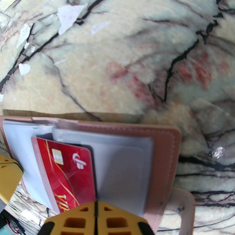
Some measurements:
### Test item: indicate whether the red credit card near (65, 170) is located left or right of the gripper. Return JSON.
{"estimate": "left"}

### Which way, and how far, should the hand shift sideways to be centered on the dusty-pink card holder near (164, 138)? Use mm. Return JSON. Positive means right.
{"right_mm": 31}

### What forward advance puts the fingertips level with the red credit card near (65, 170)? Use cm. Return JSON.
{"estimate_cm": 1.6}

